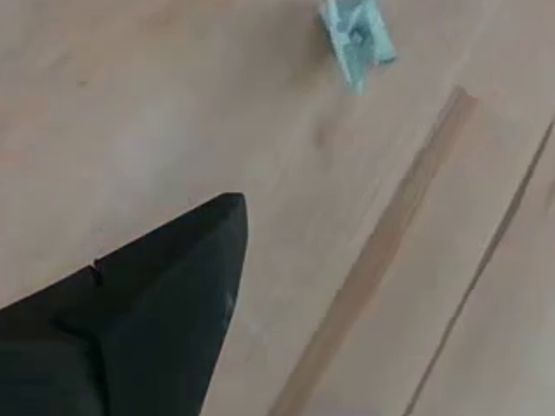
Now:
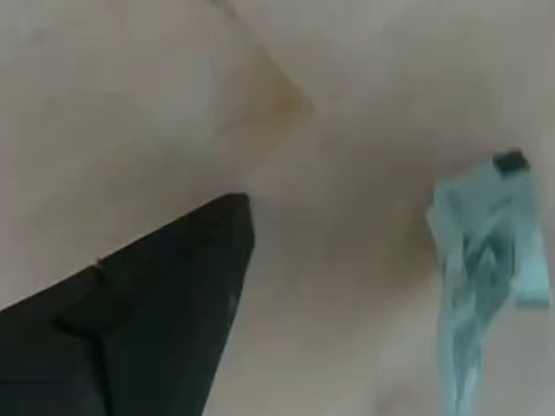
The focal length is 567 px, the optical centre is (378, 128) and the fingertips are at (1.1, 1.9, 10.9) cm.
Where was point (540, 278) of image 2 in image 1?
[387, 44]
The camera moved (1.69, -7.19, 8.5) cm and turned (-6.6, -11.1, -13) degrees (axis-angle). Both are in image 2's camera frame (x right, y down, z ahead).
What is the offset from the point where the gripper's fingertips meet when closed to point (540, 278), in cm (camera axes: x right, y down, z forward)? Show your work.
Same point in image 1: (387, 44)
Lens distortion: small
Without the rotation = (387, 44) rotated by (6.6, 11.1, 13) degrees = (527, -10)
Shift in y = -10 − 278 = -288 px
Pixels from centre = -10 − 128 = -138 px
Depth = (focal length × move down − pixels from centre × move ahead) / shift = (567 × (-7.19) − (-138) × 8.5) / (-288) = (-4076.73 − (-1173)) / (-288) = -2903.73 / (-288) = 10.1 cm
Right of the camera = (x − centre x) × depth / focal length = (540 − 378) × 10.1 / 567 = 2.9 cm
Down from the camera = (y − centre y) × depth / focal length = (278 − 128) × 10.1 / 567 = 2.7 cm
From the fingertips = (right, down, depth) − fingertips = (2.9, 2.7, 10.1) − (1.1, 1.9, 10.9) = (1.8, 0.8, -0.8) cm
Between the fingers? yes
